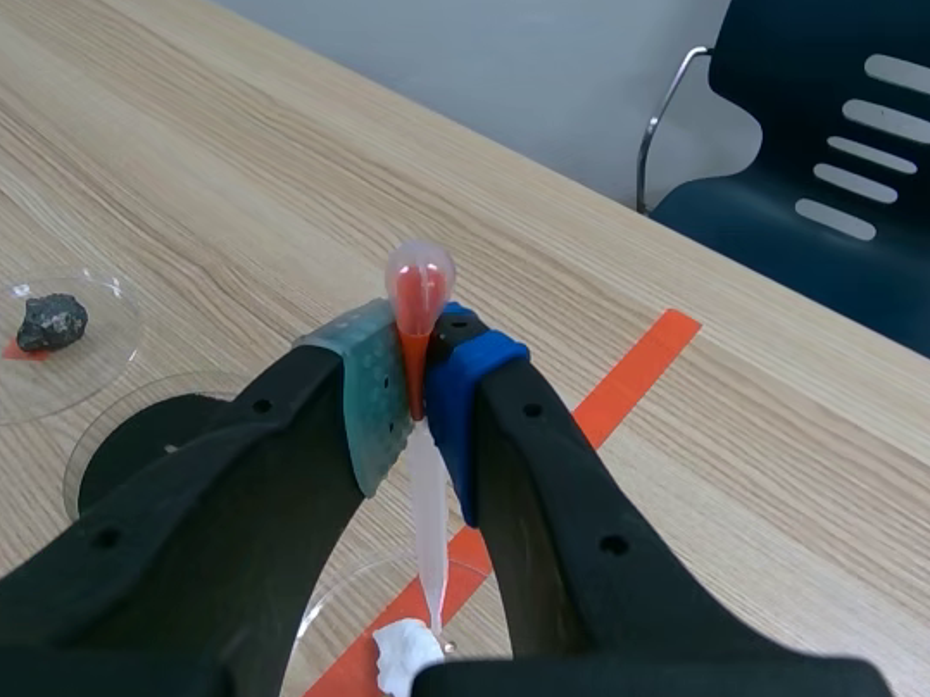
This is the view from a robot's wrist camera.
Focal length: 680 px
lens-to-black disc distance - 287 millimetres.
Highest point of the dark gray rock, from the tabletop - 20 millimetres.
